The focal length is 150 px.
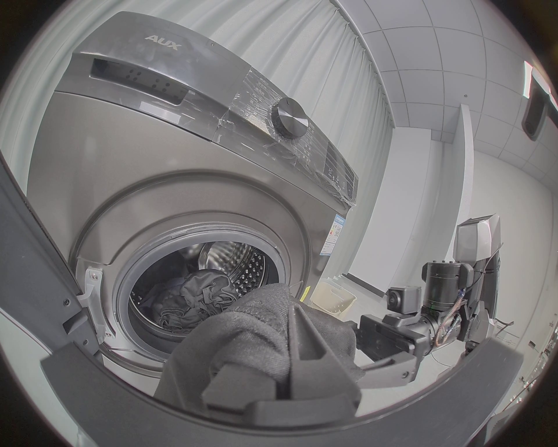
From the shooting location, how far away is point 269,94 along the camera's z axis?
6.60 inches

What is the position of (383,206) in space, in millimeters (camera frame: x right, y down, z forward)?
(1685, -257, 2121)

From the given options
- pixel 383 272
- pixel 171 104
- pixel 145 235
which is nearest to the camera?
pixel 171 104

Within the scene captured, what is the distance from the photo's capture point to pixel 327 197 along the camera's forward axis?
30.9cm

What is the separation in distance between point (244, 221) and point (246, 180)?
61 mm

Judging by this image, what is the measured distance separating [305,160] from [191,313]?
0.413 metres

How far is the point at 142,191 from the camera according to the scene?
0.126 meters

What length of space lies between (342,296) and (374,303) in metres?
1.251

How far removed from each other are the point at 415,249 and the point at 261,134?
2689 millimetres

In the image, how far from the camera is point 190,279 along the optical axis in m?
0.385

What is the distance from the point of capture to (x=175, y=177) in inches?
5.66

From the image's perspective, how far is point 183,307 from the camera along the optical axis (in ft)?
0.971

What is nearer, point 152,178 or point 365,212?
point 152,178

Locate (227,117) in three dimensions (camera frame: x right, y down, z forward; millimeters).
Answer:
(-58, -117, 143)

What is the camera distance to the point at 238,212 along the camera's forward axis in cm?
21.1

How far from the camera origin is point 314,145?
242mm

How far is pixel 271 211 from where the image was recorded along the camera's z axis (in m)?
0.245

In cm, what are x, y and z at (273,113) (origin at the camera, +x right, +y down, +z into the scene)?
(-0.7, -14.2, 17.1)

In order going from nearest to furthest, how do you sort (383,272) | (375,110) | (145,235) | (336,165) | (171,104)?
(171,104) → (145,235) → (336,165) → (375,110) → (383,272)

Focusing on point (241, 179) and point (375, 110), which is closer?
point (241, 179)

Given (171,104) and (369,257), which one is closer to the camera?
(171,104)

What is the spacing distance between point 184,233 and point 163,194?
2.06 inches

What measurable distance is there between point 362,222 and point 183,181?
7.667ft
